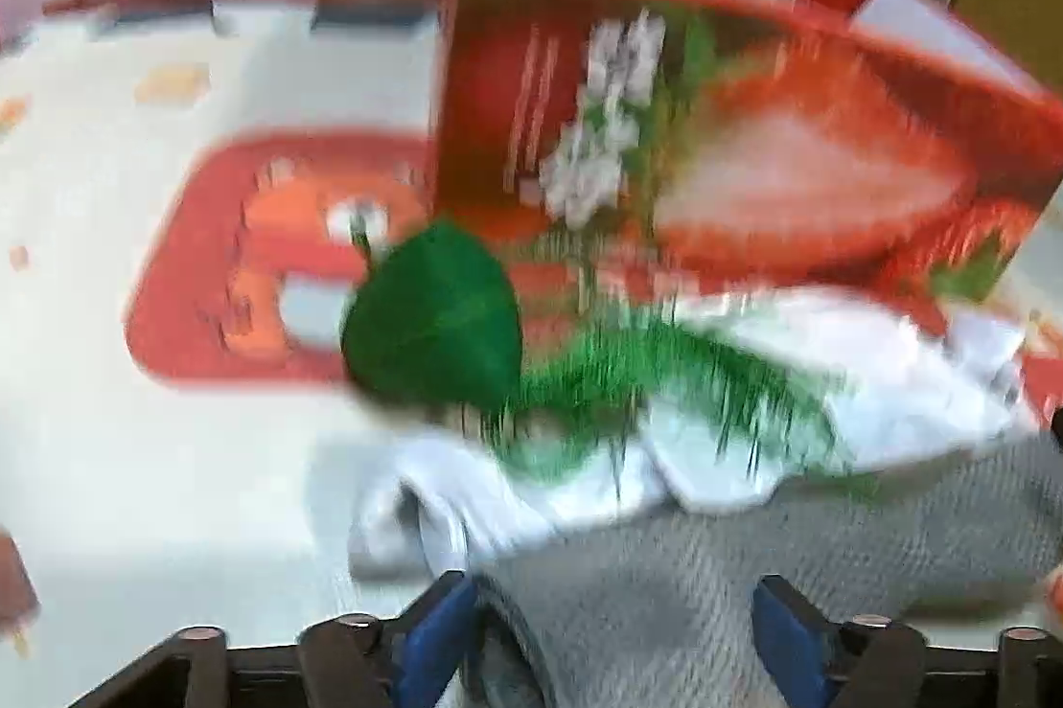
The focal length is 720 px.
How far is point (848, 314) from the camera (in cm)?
29.3
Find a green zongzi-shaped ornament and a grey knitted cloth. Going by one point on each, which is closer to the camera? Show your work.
Green zongzi-shaped ornament: pixel (433, 327), depth ≈ 19.4 cm
Grey knitted cloth: pixel (614, 655), depth ≈ 15.6 cm
Depths: 15.6 < 19.4
Closer: grey knitted cloth
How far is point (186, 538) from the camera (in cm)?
18.1
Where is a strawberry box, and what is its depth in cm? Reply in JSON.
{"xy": [668, 110], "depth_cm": 24.4}
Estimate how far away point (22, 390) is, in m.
0.192
